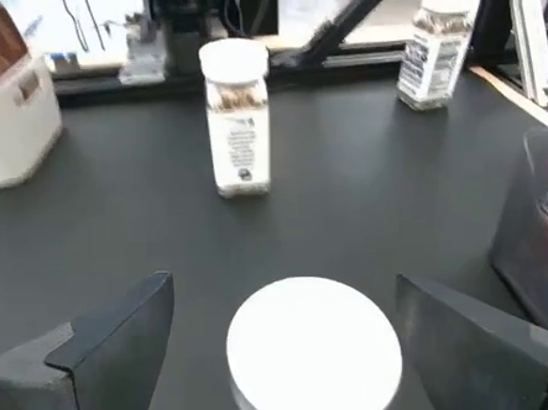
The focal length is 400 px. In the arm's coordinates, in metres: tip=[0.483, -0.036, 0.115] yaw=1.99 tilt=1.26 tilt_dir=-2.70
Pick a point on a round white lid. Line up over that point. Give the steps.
Round white lid: pixel (312, 343)
Going straight down, the gripper lands at: (285, 310)
Gap right in the picture ≈ 0.007 m
Gap up in the picture ≈ -0.010 m
Picture right, in the arm's axes = (cos(yaw), sin(yaw)) = (cos(1.99), sin(1.99)) = (-0.407, 0.913)
Picture up, in the arm's axes = (-sin(yaw), cos(yaw)) = (-0.913, -0.407)
Move = gap right · picture right + gap up · picture up = 0.007 · (-0.407, 0.913) + (-0.010) · (-0.913, -0.407) = (0.006, 0.010) m
Target = tip + move = (0.483, -0.036) + (0.006, 0.010) = (0.489, -0.026) m
Length of the move = √(0.006² + 0.010²) = 0.012 m
Lined up before the move (within 0.02 m)? 0.012 < 0.02, so yes
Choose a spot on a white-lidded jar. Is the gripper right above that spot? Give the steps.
White-lidded jar: pixel (235, 57)
Going straight down, the gripper lands at: (285, 310)
Gap right in the picture ≈ -0.019 m
Gap up in the picture ≈ 0.206 m
Picture right, in the arm's axes = (cos(yaw), sin(yaw)) = (cos(1.99), sin(1.99)) = (-0.407, 0.913)
Picture up, in the arm's axes = (-sin(yaw), cos(yaw)) = (-0.913, -0.407)
Move = gap right · picture right + gap up · picture up = -0.019 · (-0.407, 0.913) + 0.206 · (-0.913, -0.407) = (-0.180, -0.101) m
Target = tip + move = (0.483, -0.036) + (-0.180, -0.101) = (0.303, -0.137) m
Length of the move = √((-0.180)² + (-0.101)²) = 0.206 m
Lined up (within 0.02 m)? 0.206 ≥ 0.02, so no
